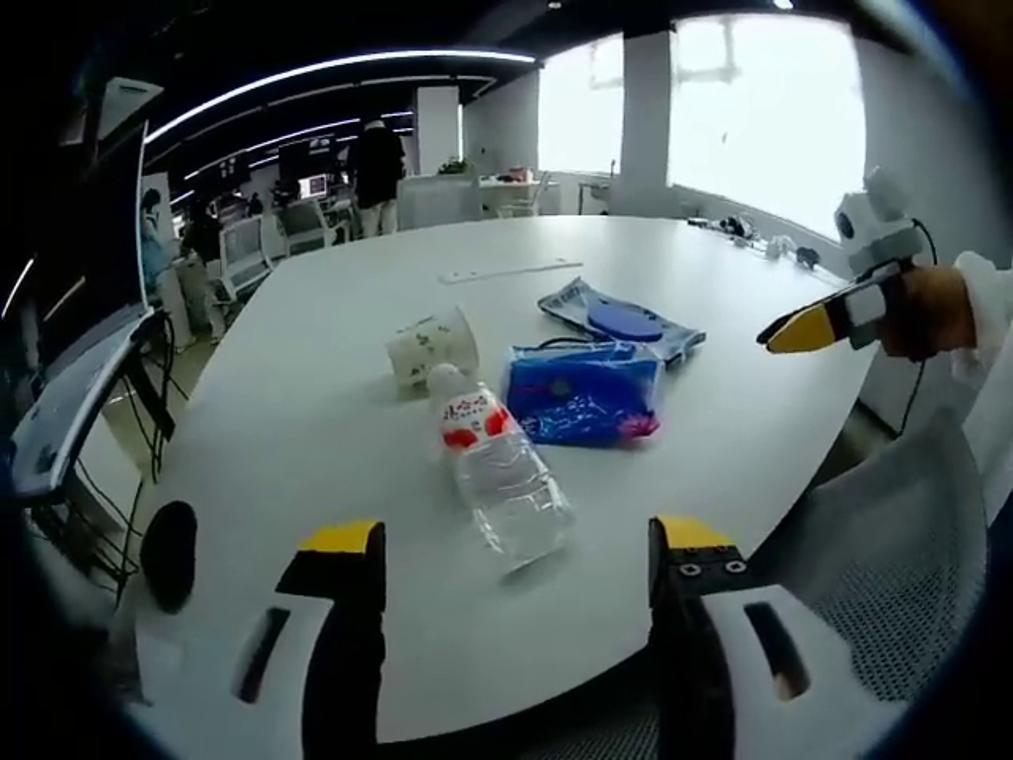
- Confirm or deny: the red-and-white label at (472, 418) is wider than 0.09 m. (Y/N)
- N
